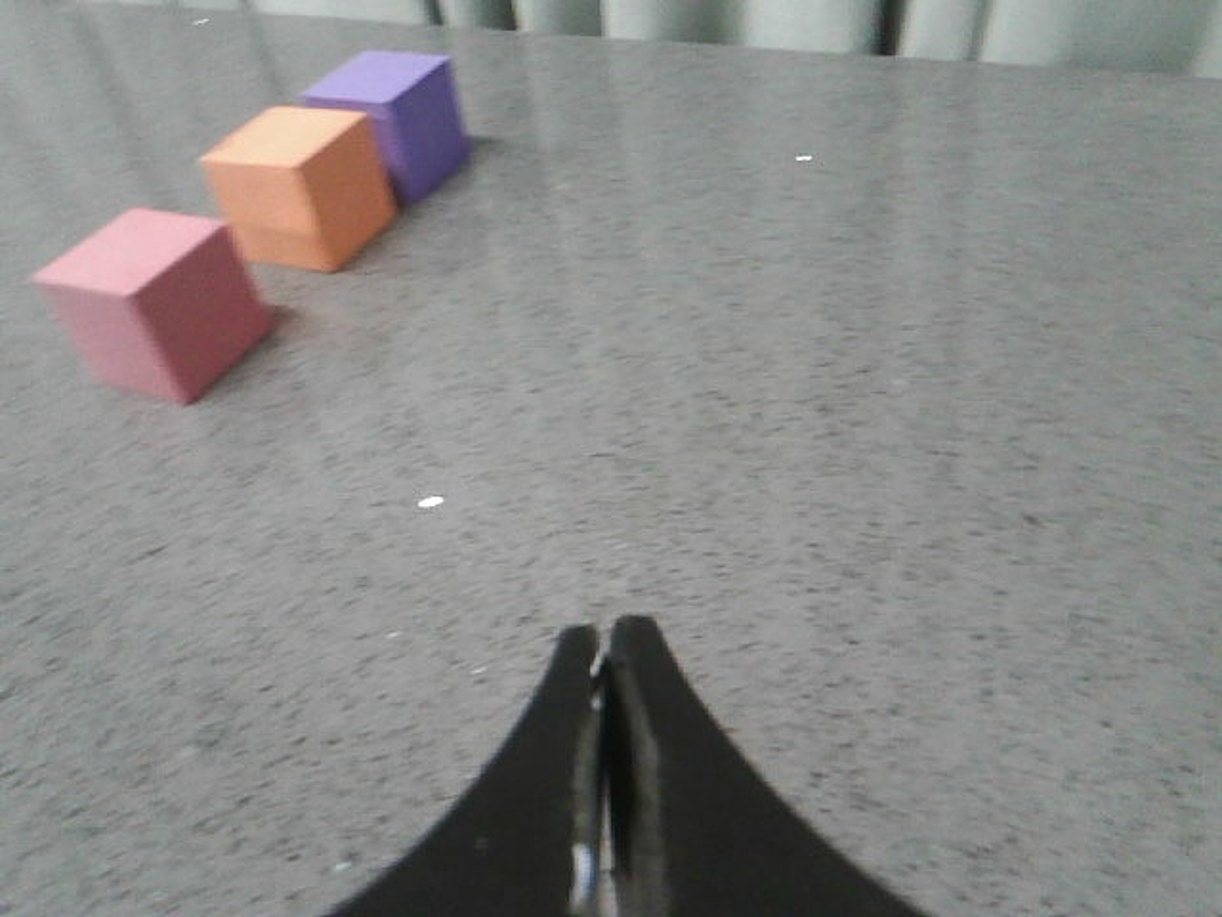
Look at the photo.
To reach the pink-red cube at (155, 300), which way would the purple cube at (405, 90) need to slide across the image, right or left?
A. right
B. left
B
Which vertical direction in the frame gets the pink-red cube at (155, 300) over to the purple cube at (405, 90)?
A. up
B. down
A
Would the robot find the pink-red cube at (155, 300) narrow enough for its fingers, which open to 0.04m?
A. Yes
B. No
B
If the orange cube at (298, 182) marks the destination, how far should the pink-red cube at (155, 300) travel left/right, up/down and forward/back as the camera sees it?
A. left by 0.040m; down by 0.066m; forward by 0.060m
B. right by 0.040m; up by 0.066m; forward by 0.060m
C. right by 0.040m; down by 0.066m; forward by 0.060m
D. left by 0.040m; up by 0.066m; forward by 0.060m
B
